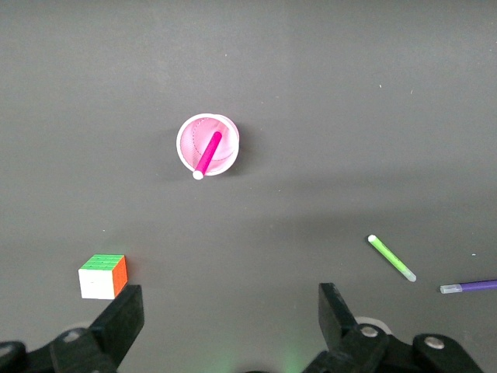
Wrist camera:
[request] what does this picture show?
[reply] it's a view past a black robot gripper of a grey surface with a cup holding a pink marker, a colourful cube and two loose markers.
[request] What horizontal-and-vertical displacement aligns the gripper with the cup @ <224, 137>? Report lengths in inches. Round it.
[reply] Left by 1 inch, then up by 5 inches
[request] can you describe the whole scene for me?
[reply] a plain grey surface has a few colourful things spread across it. there's a pink and white cup with a pink marker in it, a puzzle cube showing green, white and orange sides, and a green and a purple marker over on the right. two black gripper fingers poke in from the bottom edge.
